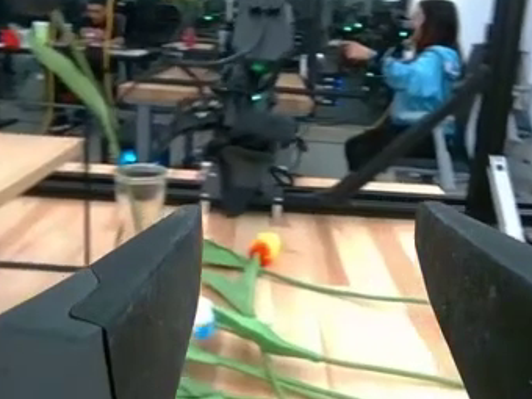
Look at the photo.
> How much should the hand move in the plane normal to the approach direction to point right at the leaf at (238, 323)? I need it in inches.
Shift 1.4 in left and 9.2 in down.
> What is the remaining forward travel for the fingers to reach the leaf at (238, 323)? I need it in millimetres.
I'd say 246 mm.
